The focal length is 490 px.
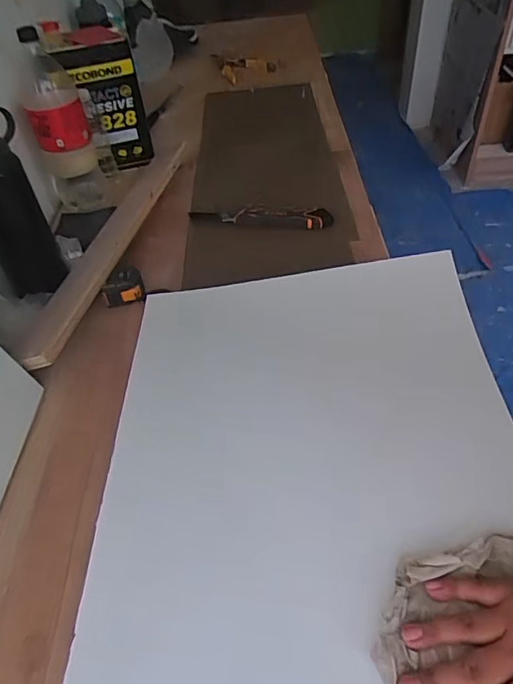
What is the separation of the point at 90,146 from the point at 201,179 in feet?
1.15

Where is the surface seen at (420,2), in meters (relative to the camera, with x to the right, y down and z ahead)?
(0.770, -1.597, 2.299)

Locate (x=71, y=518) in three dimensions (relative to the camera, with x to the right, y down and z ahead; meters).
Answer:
(-0.195, 0.186, 0.517)

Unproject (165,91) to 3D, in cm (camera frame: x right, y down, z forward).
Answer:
(-24.8, -68.4, 133.7)

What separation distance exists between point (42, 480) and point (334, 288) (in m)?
0.45

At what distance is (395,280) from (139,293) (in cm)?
37.4

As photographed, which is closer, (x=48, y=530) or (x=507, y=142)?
(x=48, y=530)

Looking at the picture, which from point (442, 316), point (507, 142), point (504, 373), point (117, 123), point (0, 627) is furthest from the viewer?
point (507, 142)

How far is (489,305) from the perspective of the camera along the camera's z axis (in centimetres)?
152.7

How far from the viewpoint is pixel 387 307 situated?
2.303 ft

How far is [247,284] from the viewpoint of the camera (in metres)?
0.70

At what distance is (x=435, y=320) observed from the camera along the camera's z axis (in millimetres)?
698

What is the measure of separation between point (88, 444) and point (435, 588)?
406 millimetres

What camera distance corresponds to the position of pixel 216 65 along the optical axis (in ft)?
5.04

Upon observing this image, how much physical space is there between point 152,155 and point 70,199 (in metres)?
0.23

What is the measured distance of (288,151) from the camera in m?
1.11

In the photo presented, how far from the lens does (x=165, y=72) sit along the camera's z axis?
1.51m

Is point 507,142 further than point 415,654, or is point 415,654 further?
point 507,142

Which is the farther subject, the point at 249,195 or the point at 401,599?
the point at 249,195

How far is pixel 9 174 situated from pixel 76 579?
0.51 meters

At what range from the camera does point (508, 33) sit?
1.65 meters

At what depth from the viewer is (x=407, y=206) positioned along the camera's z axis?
1.83 meters

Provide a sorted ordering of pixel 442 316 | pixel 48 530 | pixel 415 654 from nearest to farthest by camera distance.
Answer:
1. pixel 415 654
2. pixel 48 530
3. pixel 442 316
